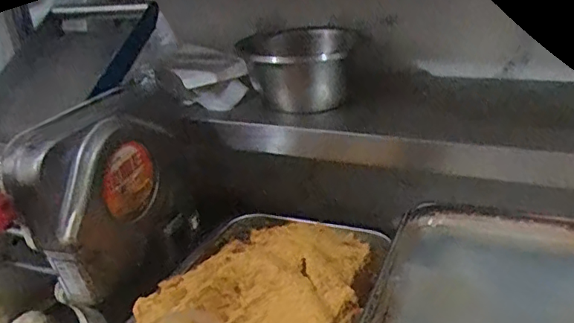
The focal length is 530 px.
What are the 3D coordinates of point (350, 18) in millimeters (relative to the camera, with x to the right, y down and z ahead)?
(103, -232, 860)

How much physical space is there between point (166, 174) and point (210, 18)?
0.433 meters

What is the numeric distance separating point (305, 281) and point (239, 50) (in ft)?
1.431

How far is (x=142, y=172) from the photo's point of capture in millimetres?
662

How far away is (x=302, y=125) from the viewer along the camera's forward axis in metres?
0.788

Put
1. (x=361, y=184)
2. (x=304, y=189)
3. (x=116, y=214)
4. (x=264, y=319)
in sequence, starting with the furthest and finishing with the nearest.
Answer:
(x=361, y=184) → (x=304, y=189) → (x=116, y=214) → (x=264, y=319)

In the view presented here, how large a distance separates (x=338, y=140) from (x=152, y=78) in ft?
1.150

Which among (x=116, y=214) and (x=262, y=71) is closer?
(x=116, y=214)

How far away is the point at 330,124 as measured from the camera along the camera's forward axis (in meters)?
0.818

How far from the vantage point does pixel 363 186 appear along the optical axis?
117.0 cm

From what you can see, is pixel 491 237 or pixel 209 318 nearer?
pixel 209 318

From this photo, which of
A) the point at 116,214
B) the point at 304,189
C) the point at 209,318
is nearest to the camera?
the point at 209,318

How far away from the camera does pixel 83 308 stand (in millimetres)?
636

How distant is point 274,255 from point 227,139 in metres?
0.214

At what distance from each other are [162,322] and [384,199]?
2.682ft

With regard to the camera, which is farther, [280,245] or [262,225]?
[262,225]

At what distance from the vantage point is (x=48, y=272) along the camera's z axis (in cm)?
76.4

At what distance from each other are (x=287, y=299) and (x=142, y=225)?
0.212 m

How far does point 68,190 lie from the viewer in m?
0.582

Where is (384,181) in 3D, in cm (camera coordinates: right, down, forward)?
(22.2, 4.5, 120.9)

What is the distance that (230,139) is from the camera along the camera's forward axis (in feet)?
2.609

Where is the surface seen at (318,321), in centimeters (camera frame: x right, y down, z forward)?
(3.4, 17.3, 57.6)

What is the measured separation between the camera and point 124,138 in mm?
625
